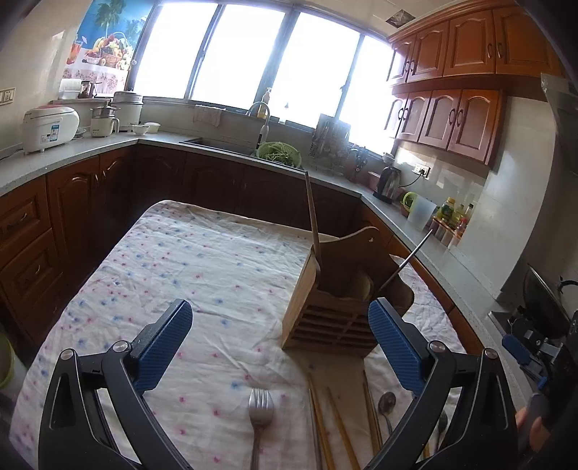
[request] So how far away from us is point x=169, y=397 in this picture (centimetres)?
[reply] 17.5cm.
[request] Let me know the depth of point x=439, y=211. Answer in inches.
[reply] 43.6in.
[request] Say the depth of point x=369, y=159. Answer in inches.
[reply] 65.8in.
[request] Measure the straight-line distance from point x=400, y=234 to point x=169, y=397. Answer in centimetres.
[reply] 94.1cm.
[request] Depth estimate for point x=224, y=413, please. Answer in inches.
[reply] 7.1in.
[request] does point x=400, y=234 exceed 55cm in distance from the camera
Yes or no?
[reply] Yes.
